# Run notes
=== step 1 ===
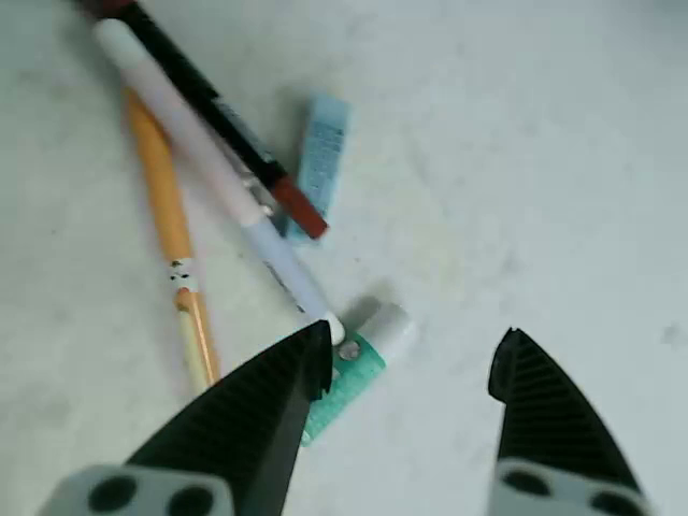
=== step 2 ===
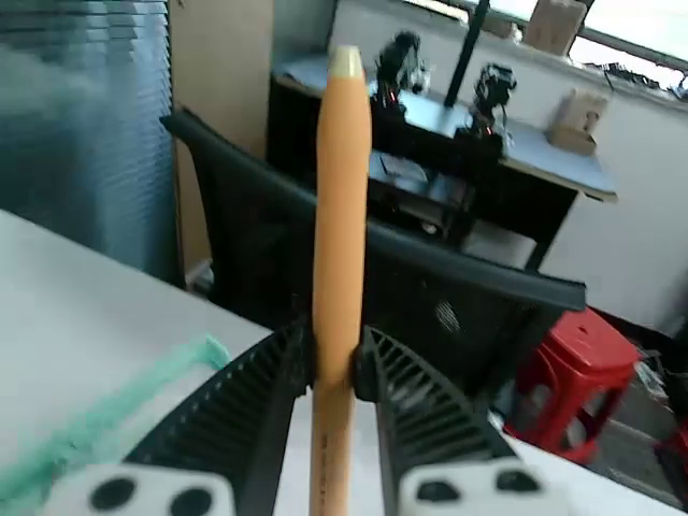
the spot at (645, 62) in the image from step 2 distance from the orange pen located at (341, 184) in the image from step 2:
215.9 cm
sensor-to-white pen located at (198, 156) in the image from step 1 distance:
17.3 cm
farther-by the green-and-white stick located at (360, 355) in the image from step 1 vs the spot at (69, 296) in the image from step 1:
2.8 cm
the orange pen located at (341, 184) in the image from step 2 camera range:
11.7 cm
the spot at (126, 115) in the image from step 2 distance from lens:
112.7 cm
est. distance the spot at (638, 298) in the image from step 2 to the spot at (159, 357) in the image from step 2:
222.7 cm
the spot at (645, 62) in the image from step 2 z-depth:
183.1 cm
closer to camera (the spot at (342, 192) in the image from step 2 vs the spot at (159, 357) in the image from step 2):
the spot at (342, 192) in the image from step 2
